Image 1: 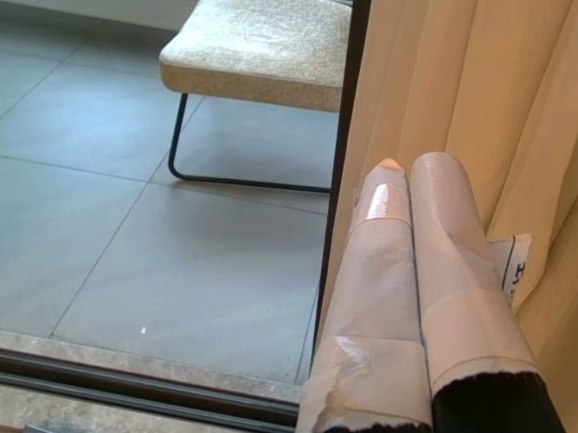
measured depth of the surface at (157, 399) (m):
1.27
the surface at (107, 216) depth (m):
1.68
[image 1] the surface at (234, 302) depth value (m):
1.48
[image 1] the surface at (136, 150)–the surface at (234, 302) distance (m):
0.69
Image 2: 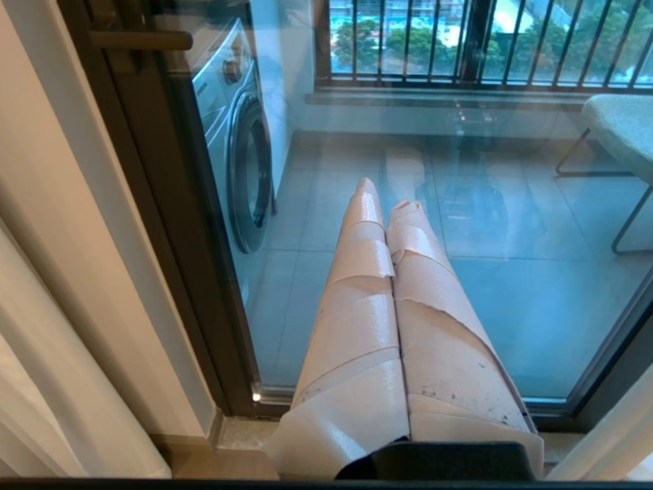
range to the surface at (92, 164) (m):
0.64
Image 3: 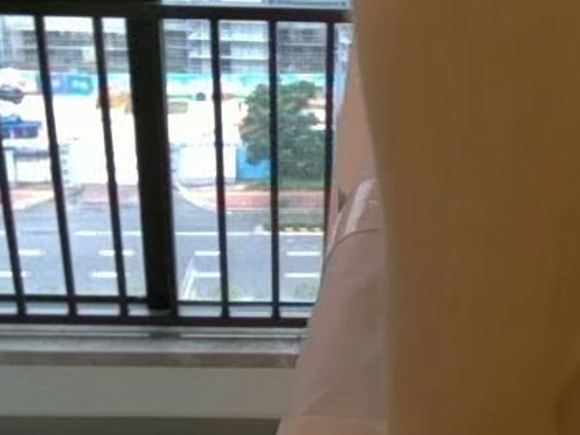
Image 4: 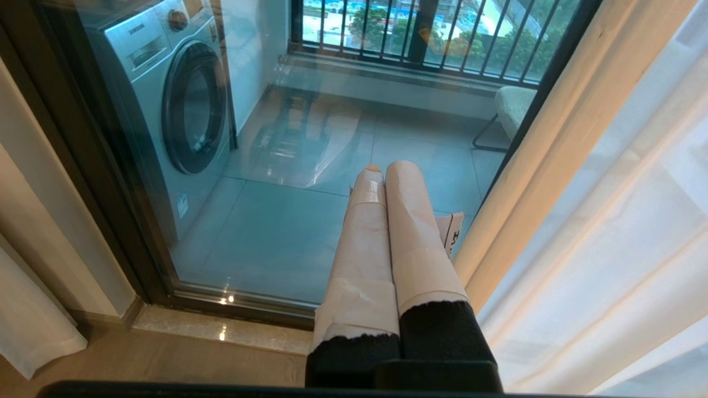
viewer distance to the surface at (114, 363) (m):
1.06
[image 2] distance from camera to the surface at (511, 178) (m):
0.69
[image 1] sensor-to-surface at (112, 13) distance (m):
2.35
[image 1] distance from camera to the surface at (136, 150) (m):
1.88
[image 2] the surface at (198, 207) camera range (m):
0.76
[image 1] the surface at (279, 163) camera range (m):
1.87
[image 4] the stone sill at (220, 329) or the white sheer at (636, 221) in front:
white sheer
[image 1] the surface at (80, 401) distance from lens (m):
1.23
